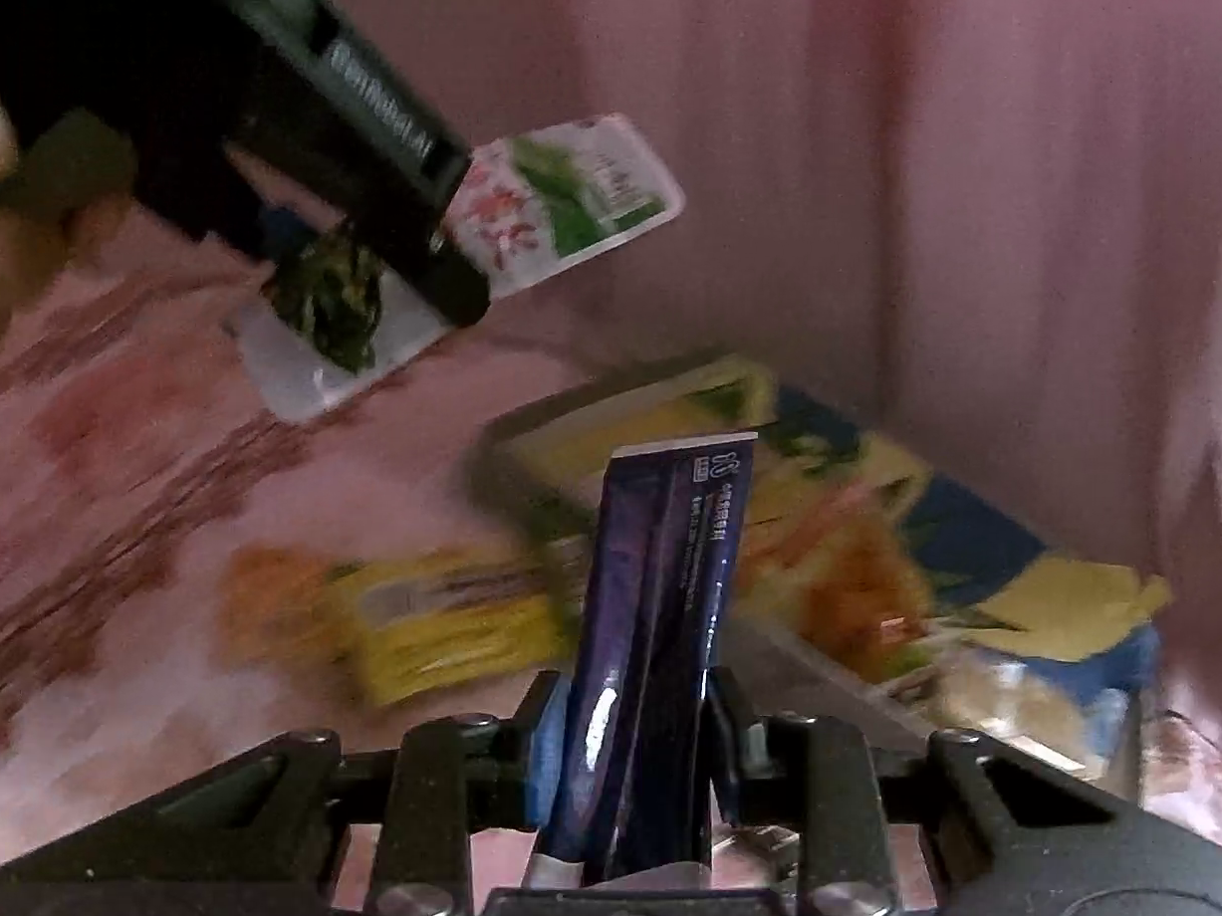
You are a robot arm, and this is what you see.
Prompt: If the column index for the dark purple stick sachet at (667, 580) were accidentally copied from the small yellow packet at (418, 620), would it be too large or too small, with columns numbered left to right?
Response: too small

Prompt: Is the small yellow packet at (418, 620) closer to the image's right edge than to its left edge?
Response: no

